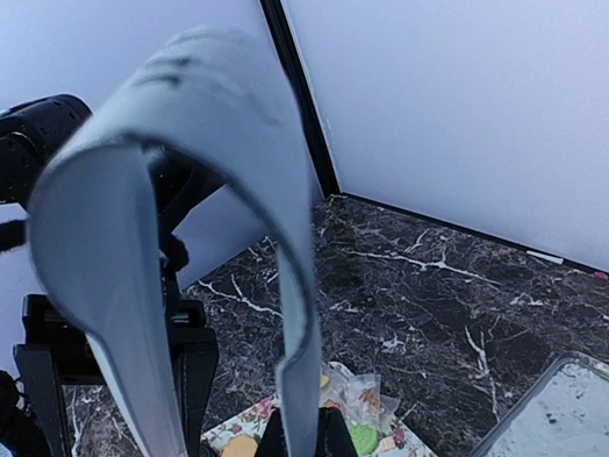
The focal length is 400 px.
Who's closer to the camera, the spot at x=459, y=430 or the spot at x=405, y=223?
A: the spot at x=405, y=223
B: the spot at x=459, y=430
Answer:
B
How far is it from the spot at x=442, y=143 over to the spot at x=459, y=430?
A: 0.232 m
B: 0.429 m
Answer:
B
which one is more distant the spot at x=442, y=143 or the spot at x=378, y=222
A: the spot at x=378, y=222
B: the spot at x=442, y=143
Answer:
A
Next: the spot at x=382, y=445 or the spot at x=97, y=425, which is closer to the camera?
A: the spot at x=97, y=425
B: the spot at x=382, y=445
Answer:
B
Tell me the distance from the viewpoint to the spot at x=480, y=95.
A: 0.879 m
B: 0.496 m
Answer:
B
